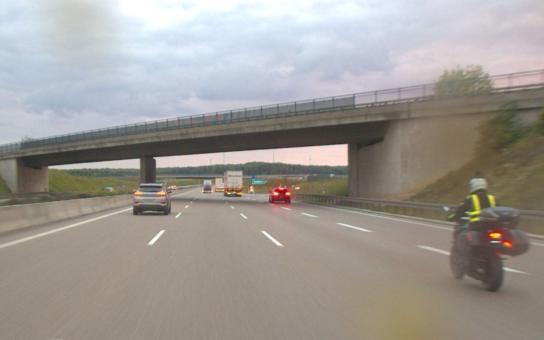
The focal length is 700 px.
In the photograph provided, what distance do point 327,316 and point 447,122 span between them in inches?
1726

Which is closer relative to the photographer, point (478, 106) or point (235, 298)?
point (235, 298)

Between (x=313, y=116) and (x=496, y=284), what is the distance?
4781 centimetres

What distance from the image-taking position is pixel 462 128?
49195 mm

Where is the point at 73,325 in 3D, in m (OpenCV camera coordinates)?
(-2.12, 1.58, 7.30)

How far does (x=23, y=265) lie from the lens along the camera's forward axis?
12752mm

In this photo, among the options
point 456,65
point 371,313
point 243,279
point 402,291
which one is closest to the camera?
point 371,313

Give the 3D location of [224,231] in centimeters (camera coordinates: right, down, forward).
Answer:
(-156, 195, 2299)

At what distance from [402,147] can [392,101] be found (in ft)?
17.6

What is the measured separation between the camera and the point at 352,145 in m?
70.7

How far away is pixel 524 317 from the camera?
331 inches

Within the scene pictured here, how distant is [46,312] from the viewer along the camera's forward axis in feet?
26.1

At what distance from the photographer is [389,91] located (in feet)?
175

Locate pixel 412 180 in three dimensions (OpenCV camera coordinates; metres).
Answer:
(10.33, 0.75, 52.10)

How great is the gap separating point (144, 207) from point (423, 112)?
24.7 meters

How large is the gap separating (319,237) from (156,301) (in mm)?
12036

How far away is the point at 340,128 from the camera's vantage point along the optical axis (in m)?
61.1

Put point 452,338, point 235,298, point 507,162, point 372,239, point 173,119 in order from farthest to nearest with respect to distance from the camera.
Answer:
1. point 173,119
2. point 507,162
3. point 372,239
4. point 235,298
5. point 452,338

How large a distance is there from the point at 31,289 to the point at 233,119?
57.1 m

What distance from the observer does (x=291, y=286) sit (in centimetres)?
1054

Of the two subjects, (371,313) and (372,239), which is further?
(372,239)

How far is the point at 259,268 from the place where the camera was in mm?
12863

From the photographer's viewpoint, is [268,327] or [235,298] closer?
[268,327]
